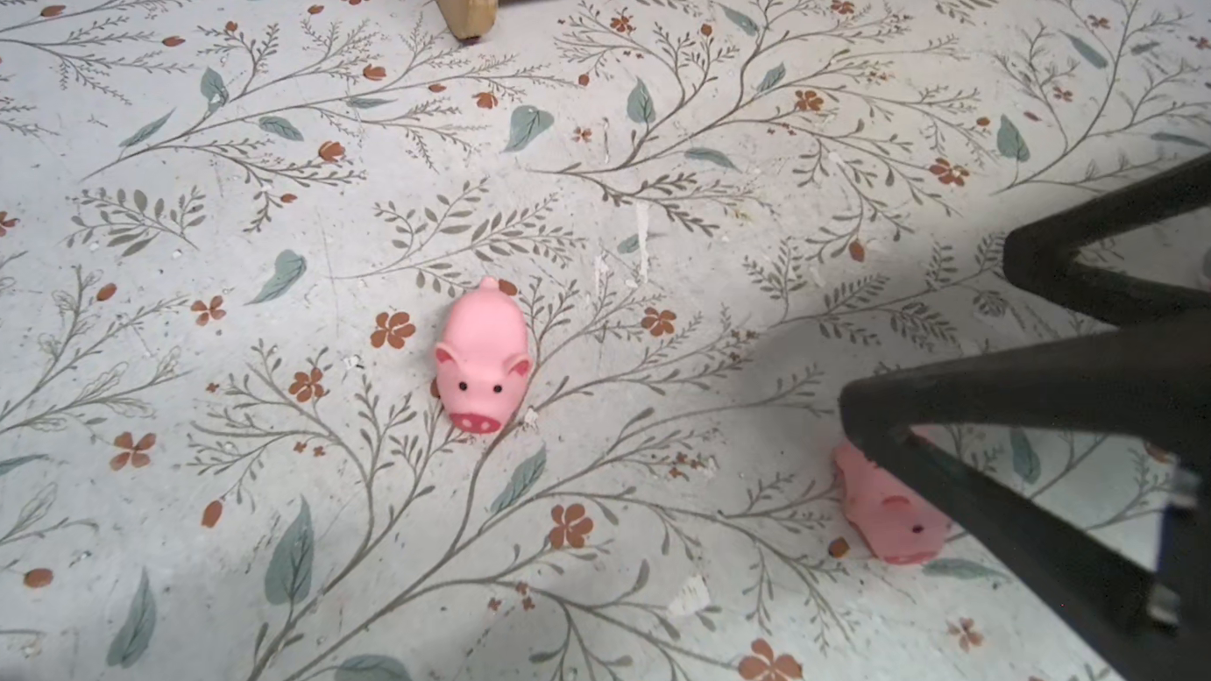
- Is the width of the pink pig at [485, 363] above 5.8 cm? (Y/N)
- N
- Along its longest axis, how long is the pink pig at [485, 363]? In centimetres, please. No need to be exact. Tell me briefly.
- The real-world length of the pink pig at [485, 363] comes to approximately 5 cm.
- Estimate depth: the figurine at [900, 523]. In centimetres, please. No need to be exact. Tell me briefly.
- The z-distance from the camera to the figurine at [900, 523] is 19 cm.
